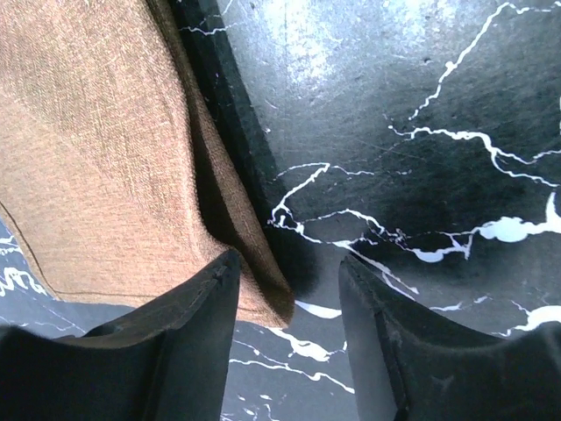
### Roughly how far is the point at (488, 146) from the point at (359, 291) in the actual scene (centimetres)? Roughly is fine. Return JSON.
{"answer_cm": 6}

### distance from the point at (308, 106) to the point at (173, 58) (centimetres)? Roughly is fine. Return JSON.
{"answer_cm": 5}

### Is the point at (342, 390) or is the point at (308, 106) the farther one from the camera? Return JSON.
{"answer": "point at (342, 390)"}

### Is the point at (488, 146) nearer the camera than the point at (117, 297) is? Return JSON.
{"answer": true}

